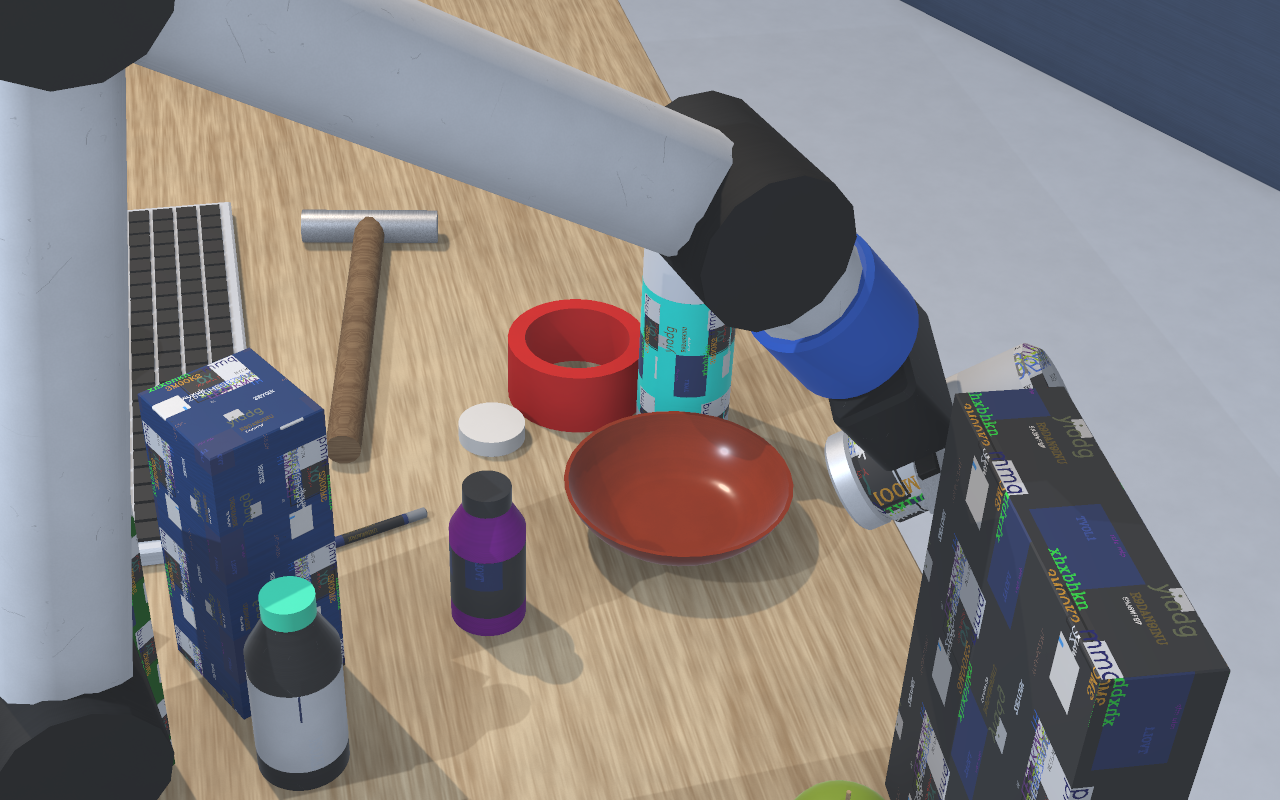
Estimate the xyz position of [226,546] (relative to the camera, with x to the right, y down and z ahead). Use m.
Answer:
(-0.225, 0.080, 0.975)

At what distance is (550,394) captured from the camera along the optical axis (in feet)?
4.17

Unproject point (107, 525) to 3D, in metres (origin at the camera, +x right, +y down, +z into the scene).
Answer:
(-0.221, 0.052, 0.744)

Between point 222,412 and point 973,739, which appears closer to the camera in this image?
point 973,739

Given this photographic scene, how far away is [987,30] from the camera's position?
348.6 cm

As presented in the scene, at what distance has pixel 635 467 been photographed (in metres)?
1.24

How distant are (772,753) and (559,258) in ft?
1.81

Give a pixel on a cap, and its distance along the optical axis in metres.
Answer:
(491, 429), 1.266 metres

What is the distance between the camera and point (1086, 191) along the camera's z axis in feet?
10.01

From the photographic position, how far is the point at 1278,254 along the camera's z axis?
2.91 metres

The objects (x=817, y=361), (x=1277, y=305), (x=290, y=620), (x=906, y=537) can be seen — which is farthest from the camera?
(x=1277, y=305)

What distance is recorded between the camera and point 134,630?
94.7 cm

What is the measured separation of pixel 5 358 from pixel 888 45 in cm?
296.4

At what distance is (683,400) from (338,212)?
0.38m

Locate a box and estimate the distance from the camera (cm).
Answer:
(1047,625), 76.6 cm

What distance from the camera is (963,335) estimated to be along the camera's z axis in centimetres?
268.5

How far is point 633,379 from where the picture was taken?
1.29 meters

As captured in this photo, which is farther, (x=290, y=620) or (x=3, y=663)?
(x=290, y=620)

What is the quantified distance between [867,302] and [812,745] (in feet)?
1.05
